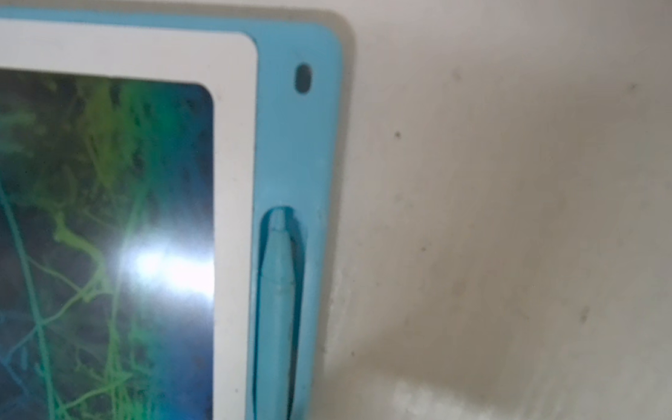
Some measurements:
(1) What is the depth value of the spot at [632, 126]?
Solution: 3.5 inches
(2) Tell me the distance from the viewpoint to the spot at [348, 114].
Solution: 3.4 inches
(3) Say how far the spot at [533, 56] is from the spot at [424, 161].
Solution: 1.0 inches
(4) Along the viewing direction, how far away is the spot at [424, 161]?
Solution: 3.5 inches
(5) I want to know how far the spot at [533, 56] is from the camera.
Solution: 3.3 inches
